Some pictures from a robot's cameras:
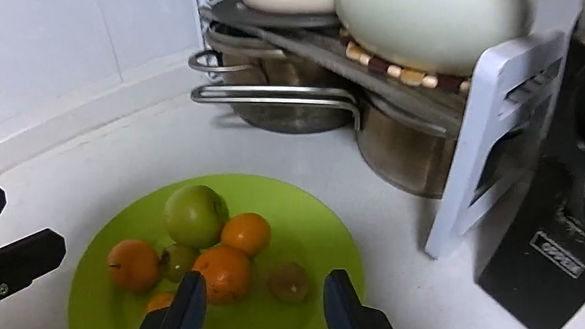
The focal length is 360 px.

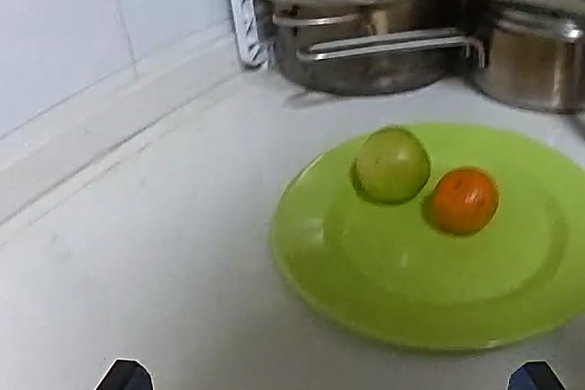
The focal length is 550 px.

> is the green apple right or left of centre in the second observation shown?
right
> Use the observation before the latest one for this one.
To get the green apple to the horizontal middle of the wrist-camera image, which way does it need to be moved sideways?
right
